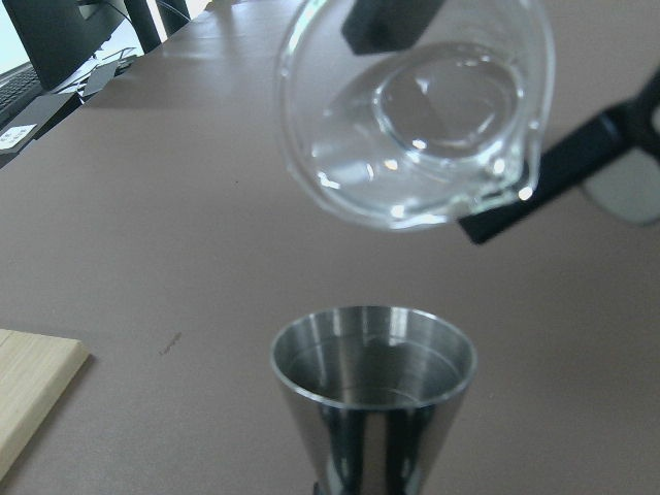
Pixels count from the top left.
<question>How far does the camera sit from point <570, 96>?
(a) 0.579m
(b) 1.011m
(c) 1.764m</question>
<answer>a</answer>
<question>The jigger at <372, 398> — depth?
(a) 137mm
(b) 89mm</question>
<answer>a</answer>
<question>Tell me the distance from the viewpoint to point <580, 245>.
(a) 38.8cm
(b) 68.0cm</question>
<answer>a</answer>
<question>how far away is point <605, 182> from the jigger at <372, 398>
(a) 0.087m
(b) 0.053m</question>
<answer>a</answer>
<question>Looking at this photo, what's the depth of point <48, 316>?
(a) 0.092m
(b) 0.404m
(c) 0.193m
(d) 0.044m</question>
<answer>b</answer>
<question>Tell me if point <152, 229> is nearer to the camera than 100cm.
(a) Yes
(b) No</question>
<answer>a</answer>
